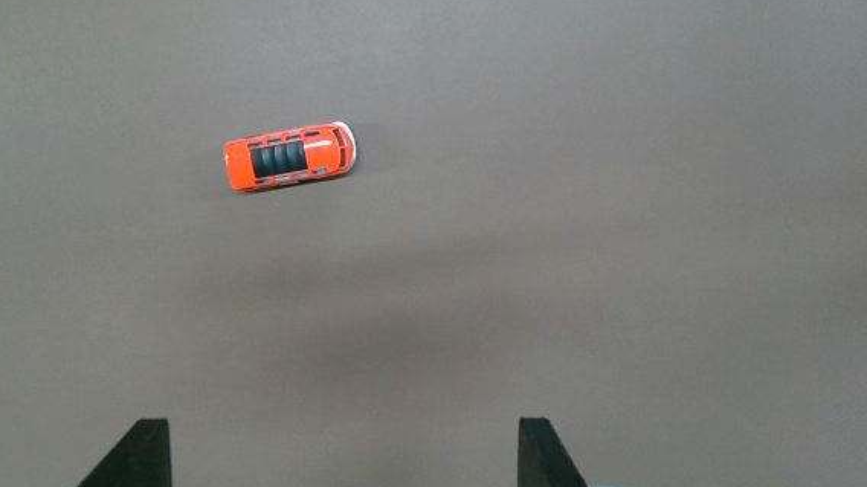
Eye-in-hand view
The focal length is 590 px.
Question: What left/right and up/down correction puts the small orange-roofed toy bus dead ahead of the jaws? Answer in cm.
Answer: left: 5.4 / up: 7.7

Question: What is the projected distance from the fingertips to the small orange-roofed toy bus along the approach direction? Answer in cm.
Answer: 39.8

